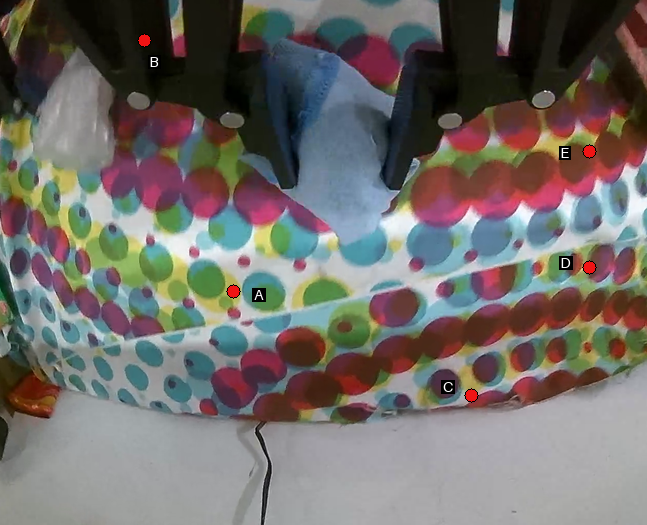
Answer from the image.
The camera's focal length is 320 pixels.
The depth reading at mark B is 4.7 cm.
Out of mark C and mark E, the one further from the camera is mark C.
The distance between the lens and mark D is 15.4 cm.
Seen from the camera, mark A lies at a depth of 17.4 cm.
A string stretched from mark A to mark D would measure 22.7 cm.
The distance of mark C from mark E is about 17.2 cm.
